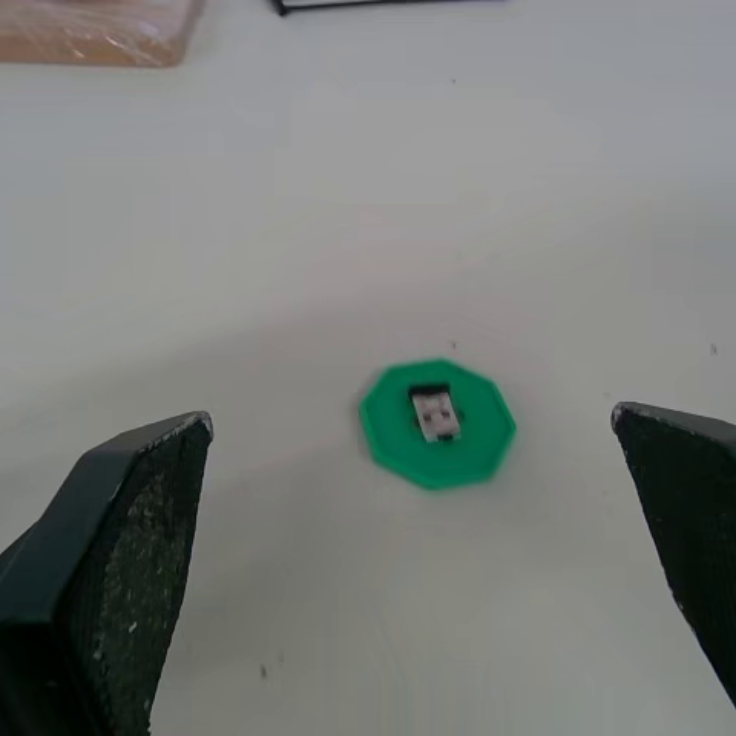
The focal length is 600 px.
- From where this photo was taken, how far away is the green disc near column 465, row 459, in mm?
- It's about 182 mm away.
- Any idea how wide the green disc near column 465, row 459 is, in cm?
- 4.7 cm or so.
